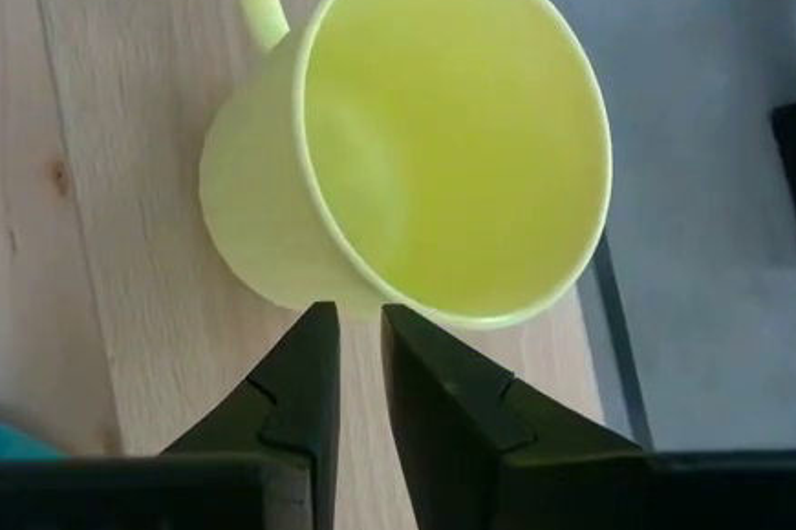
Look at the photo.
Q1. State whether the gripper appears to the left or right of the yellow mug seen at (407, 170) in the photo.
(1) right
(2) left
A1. (2) left

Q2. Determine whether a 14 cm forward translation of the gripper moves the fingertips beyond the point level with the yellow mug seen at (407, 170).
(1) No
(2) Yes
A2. (2) Yes

